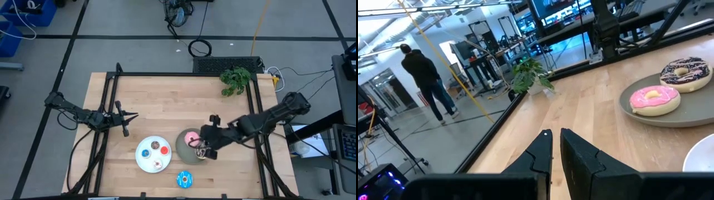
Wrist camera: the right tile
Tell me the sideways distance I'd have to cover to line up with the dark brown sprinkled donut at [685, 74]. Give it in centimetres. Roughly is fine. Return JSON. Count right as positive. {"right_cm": 29}
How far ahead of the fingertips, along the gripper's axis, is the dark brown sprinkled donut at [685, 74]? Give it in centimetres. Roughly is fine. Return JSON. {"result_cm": 27}
